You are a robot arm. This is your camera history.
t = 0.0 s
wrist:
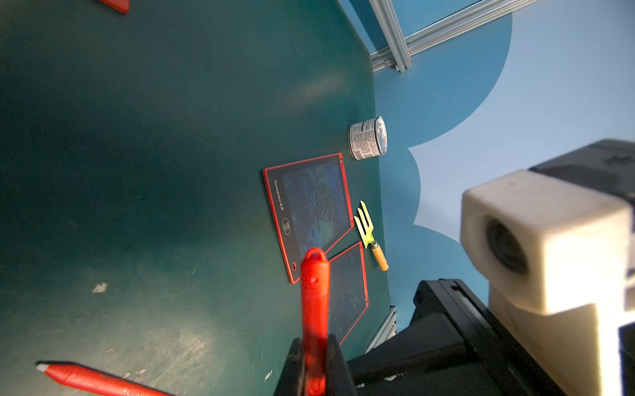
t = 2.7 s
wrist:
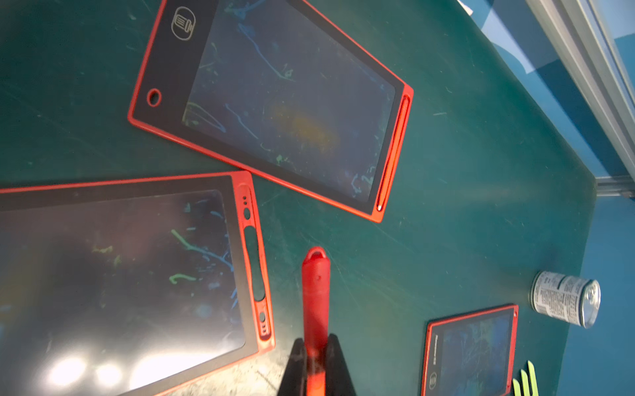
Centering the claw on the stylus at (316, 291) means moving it 0.1 centimeters right and 2.8 centimeters up.
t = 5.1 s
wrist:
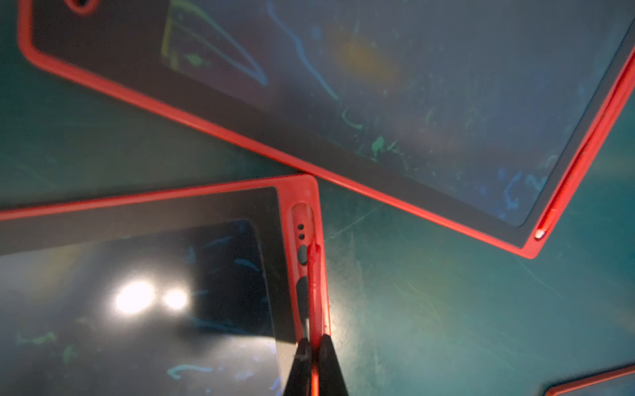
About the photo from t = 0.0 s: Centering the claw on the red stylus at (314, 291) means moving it 0.0 centimeters right and 3.1 centimeters up.
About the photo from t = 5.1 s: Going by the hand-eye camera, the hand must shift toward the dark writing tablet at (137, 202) up.
